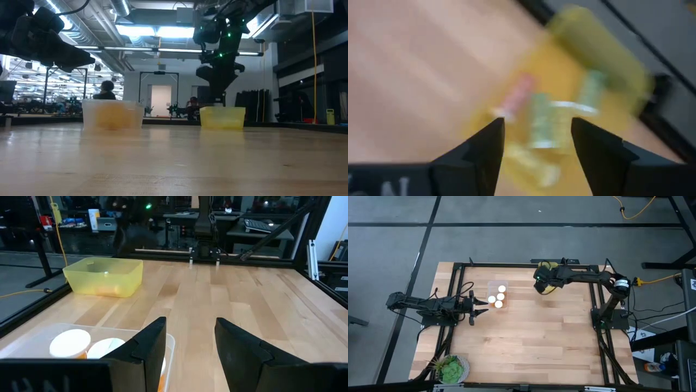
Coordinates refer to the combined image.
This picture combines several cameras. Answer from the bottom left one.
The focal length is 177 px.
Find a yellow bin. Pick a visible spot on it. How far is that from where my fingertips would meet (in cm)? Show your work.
Where the fingertips would meet: pixel (191, 326), depth ≈ 11.0 cm
Yellow bin: pixel (116, 277), depth ≈ 45.6 cm
Ahead = object depth - fingertip depth = 45.6 - 11.0 = 34.6 cm
Right of the fingertips ≈ -16.3 cm
Down from the fingertips ≈ -6.5 cm
Total distance = √(ahead² + right² + down²) = √(34.6² + (-16.3)² + (-6.5)²) = 38.8 cm
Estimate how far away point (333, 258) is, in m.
3.208
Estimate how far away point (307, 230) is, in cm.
68.2
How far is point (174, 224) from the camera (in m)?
1.327
